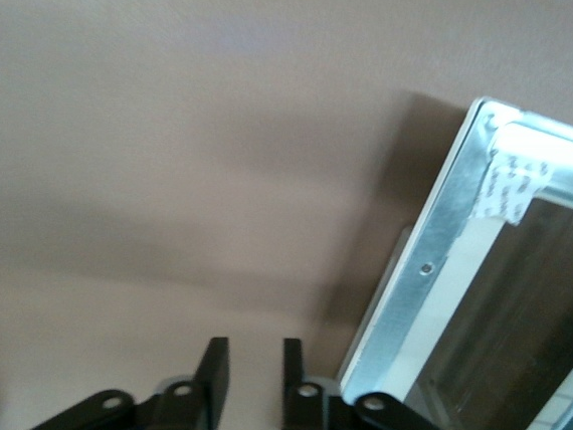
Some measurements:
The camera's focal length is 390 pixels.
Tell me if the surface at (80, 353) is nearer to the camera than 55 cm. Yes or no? Yes
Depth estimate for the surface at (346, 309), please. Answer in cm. 25.3
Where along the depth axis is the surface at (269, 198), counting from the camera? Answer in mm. 221
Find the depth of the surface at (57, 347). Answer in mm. 249
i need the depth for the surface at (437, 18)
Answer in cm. 19.2
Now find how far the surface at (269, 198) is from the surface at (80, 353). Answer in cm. 16.4
